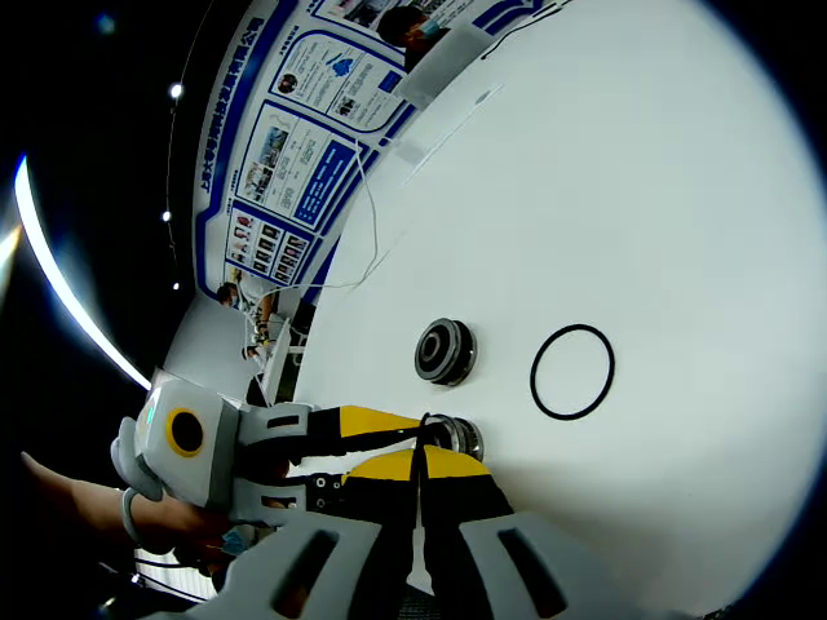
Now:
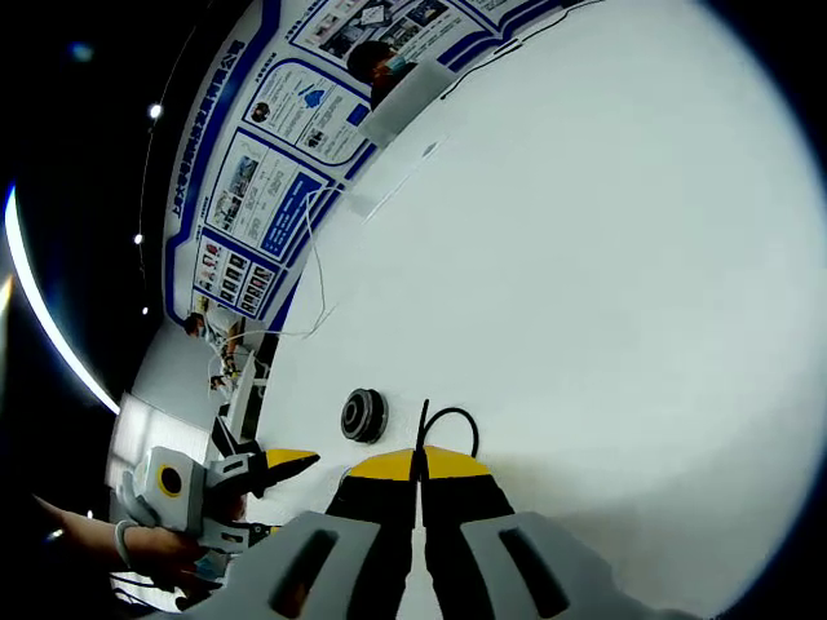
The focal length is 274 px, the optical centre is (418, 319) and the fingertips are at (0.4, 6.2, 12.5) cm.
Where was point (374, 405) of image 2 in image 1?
[462, 336]
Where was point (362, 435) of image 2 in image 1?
[446, 374]
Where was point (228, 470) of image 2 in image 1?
[274, 426]
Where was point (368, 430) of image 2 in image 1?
[454, 368]
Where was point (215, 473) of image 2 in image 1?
[254, 425]
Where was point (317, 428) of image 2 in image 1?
[373, 380]
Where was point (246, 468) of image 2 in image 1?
[303, 428]
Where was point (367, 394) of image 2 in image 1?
[453, 324]
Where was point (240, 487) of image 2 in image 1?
[292, 451]
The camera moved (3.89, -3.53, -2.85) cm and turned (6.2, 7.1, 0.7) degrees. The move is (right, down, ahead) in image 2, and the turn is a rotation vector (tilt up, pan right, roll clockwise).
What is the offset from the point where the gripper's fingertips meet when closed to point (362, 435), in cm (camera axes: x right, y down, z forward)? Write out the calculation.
Match in image 1: (446, 374)
Lens distortion: too large to triangulate
Depth ≈ 18.5 cm
Right of the camera ≈ -4.1 cm
Down from the camera ≈ 8.6 cm
Offset = (right, down, depth) - fingertips = (-4.1, 8.6, 18.5) - (0.4, 6.2, 12.5) = (-4.5, 2.4, 6.0) cm
If I closed now, would that point be between the fingertips? no
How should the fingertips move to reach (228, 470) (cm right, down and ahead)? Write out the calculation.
Match in image 1: (274, 426)
Lens distortion: too large to triangulate
Depth ≈ 18.0 cm
Right of the camera ≈ -17.8 cm
Down from the camera ≈ 14.2 cm
Offset = (right, down, depth) - fingertips = (-17.8, 14.2, 18.0) - (0.4, 6.2, 12.5) = (-18.2, 8.0, 5.5) cm
If I closed now, would that point be between the fingertips? no
